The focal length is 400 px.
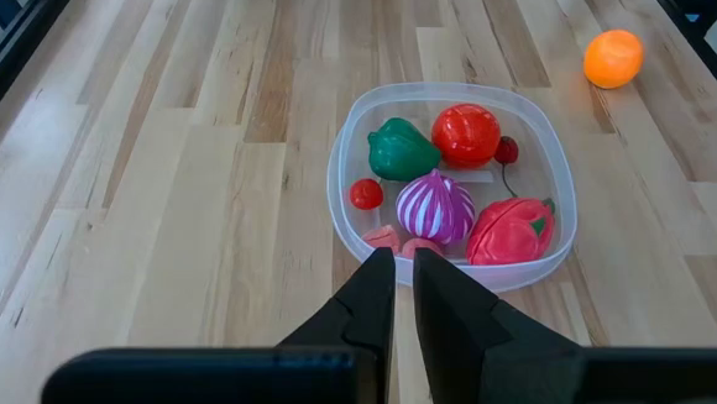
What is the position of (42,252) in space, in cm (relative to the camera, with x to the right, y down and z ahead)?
(-23.9, 3.8, 31.0)

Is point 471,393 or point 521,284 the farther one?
point 521,284

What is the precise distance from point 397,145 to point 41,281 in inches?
11.04

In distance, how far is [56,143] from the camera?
369 mm

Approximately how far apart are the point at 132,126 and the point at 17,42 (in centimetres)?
18.7

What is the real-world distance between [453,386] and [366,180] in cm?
25.4

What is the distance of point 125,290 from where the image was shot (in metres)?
0.293

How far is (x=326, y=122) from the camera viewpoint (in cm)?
37.6

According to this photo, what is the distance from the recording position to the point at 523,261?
0.262 m

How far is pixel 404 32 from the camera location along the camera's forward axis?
0.459 metres

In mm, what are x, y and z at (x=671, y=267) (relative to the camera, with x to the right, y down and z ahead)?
(245, 51, 301)

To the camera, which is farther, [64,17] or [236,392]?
[64,17]

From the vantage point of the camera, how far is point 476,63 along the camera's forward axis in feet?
1.395

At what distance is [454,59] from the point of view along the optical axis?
1.415ft

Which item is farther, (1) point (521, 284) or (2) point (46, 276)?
(2) point (46, 276)

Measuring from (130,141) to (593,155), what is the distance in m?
0.426

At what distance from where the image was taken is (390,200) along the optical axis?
0.331m

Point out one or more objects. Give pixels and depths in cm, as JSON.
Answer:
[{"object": "tub", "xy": [335, 183], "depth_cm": 34.0}, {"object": "red fruit", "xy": [509, 227], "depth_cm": 26.3}, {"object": "red tomato", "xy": [466, 135], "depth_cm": 30.7}, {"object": "magenta onion", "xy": [435, 205], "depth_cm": 28.0}]
